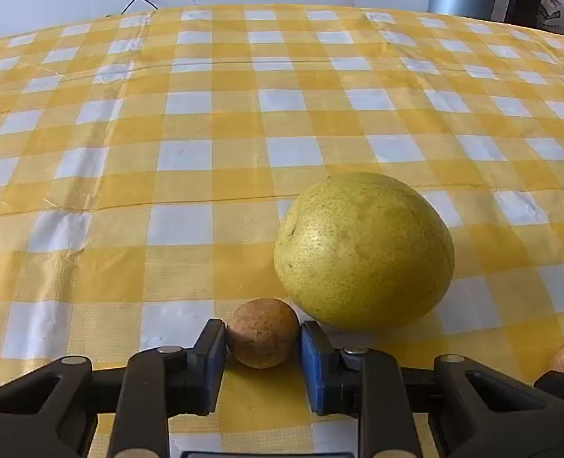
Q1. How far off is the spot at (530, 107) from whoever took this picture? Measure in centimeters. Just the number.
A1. 31.2

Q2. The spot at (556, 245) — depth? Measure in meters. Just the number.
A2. 0.209

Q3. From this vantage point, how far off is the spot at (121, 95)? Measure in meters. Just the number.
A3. 0.287

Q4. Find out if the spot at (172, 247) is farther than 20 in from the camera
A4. No.

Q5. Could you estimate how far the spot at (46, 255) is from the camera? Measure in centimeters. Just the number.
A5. 18.9

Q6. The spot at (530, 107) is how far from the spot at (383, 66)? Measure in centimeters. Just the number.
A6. 12.8

